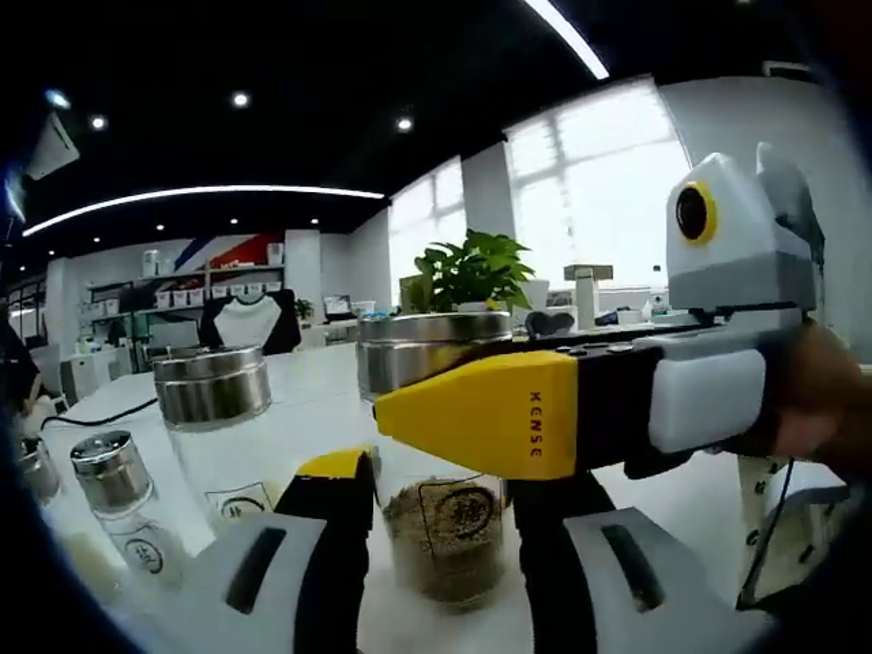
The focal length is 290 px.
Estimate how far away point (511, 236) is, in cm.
262.0
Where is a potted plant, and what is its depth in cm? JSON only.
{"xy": [477, 275], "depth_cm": 86.0}
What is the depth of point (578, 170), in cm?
202.0
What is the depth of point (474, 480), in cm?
8.2
